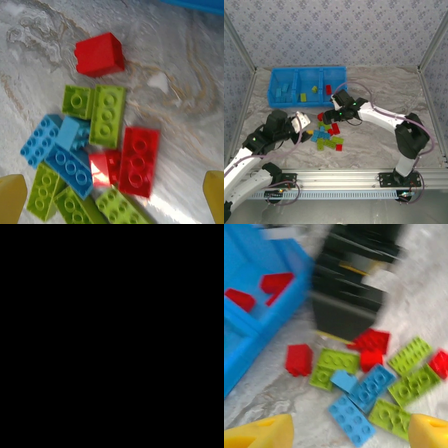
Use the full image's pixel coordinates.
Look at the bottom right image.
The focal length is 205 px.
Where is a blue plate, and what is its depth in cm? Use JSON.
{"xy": [353, 420], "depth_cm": 26.2}
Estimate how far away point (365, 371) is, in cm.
30.1
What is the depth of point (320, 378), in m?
0.30
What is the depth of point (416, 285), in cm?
36.4
